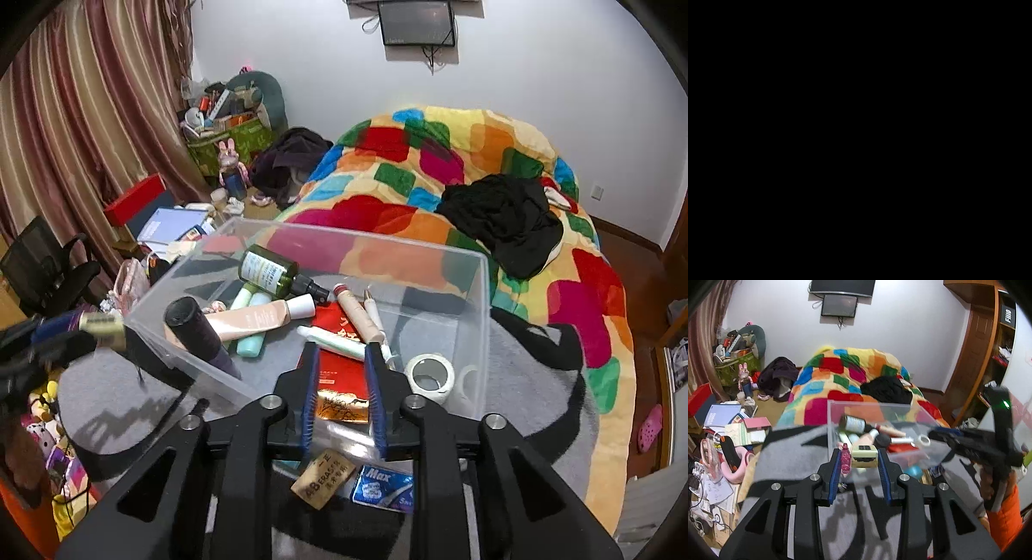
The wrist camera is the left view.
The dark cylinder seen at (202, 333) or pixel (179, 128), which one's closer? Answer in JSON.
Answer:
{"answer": "dark cylinder seen at (202, 333)"}
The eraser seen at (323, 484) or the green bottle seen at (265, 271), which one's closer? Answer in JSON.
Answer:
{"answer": "eraser"}
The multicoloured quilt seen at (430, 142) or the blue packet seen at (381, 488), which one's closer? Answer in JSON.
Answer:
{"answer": "blue packet"}
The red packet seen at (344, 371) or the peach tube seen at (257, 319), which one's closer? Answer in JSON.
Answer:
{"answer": "red packet"}
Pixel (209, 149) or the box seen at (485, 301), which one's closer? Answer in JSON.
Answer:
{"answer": "box seen at (485, 301)"}
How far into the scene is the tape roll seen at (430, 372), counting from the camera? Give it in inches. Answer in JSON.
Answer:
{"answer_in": 6.9}
